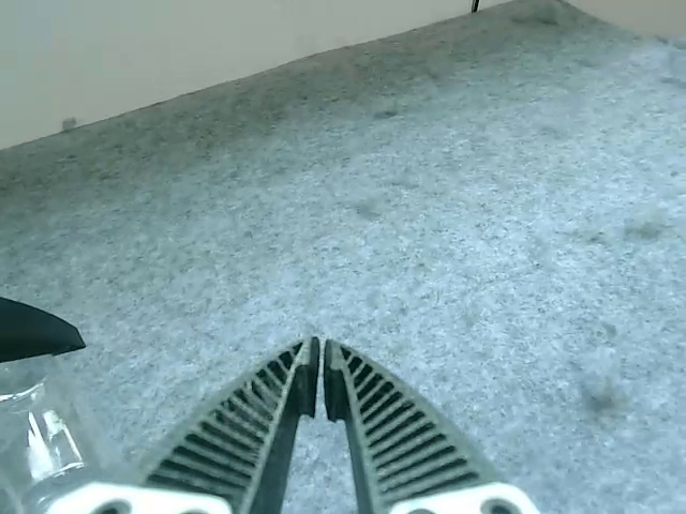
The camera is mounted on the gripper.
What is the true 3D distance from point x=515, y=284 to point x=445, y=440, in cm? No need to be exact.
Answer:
16cm.
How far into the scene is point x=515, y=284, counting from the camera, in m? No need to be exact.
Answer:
0.24m.
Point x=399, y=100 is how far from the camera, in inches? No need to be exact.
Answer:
15in.
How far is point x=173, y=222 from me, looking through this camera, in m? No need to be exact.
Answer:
0.29m.
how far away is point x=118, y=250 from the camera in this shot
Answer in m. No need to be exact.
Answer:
0.28m.
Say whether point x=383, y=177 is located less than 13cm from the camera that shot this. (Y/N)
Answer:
N.
